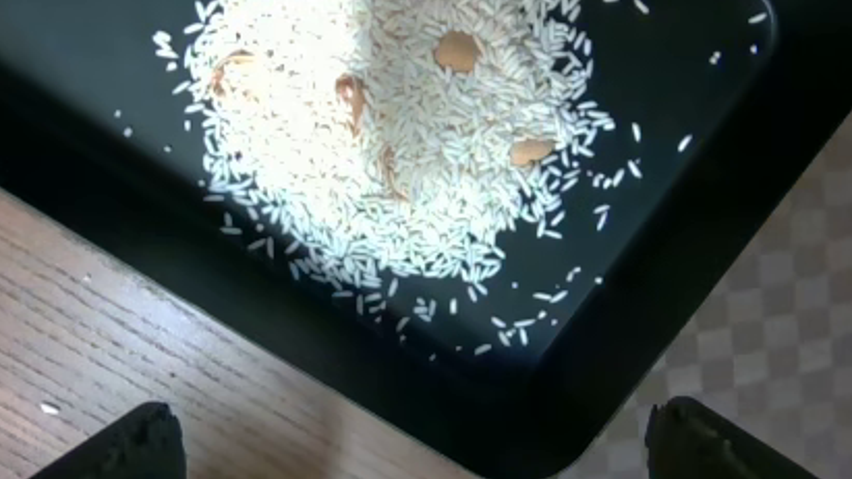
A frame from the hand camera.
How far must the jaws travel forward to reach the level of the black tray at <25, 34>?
0.136 m

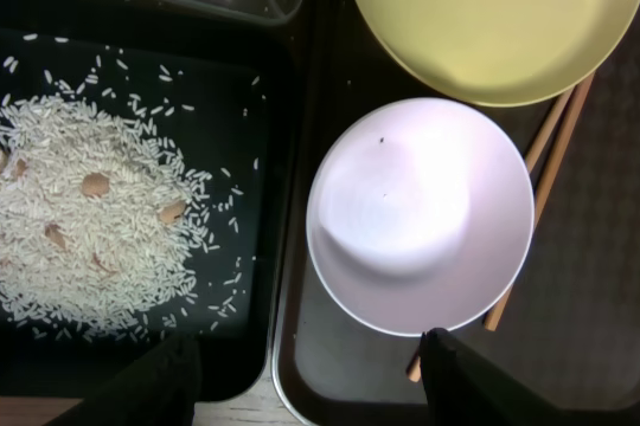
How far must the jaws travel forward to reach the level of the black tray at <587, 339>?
0.130 m

